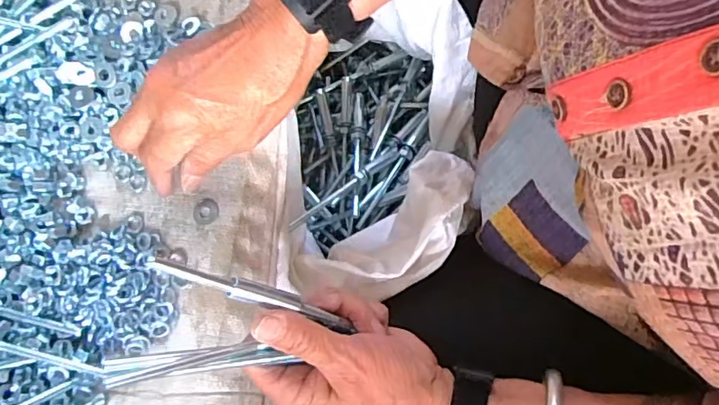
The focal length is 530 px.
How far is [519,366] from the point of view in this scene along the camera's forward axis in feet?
1.10

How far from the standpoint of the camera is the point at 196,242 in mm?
375

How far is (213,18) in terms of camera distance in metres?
0.41

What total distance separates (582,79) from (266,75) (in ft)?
0.55

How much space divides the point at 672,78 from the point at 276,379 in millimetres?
245

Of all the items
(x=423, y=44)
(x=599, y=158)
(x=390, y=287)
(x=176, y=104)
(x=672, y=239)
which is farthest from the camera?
(x=423, y=44)

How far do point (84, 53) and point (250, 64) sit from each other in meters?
0.18

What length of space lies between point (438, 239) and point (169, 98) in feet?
0.67

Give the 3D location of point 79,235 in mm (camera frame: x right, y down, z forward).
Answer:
(-203, 24, 380)

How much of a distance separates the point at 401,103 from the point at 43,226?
34.2 centimetres

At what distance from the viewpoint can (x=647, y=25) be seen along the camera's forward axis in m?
0.21

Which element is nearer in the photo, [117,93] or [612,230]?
[612,230]

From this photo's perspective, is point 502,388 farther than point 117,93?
No

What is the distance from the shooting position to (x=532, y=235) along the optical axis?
364 millimetres

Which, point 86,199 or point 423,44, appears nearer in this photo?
point 86,199

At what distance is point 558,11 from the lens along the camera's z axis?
0.842 ft

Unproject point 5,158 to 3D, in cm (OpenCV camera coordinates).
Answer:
(-25.7, -3.2, 38.2)

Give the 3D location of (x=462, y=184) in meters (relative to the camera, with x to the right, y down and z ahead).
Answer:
(0.078, -0.014, 0.399)

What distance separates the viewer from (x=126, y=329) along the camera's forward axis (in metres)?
0.36

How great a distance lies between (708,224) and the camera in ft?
0.68

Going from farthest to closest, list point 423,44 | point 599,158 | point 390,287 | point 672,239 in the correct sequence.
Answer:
point 423,44, point 390,287, point 599,158, point 672,239

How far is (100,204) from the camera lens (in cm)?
39.1

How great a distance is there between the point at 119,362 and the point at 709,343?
34.1cm
